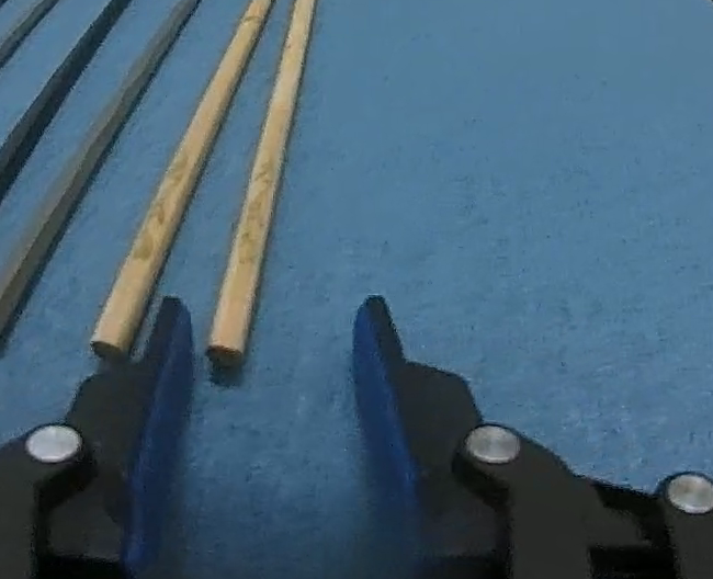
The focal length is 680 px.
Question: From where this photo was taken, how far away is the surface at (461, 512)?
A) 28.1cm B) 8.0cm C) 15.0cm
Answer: B) 8.0cm

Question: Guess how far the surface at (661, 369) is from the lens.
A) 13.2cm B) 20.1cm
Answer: A) 13.2cm

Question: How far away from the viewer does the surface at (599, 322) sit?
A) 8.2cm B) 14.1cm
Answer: B) 14.1cm

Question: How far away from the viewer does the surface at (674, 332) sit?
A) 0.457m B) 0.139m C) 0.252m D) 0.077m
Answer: B) 0.139m

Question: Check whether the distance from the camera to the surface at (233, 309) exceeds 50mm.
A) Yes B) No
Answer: A) Yes

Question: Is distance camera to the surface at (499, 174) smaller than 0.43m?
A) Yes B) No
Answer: A) Yes

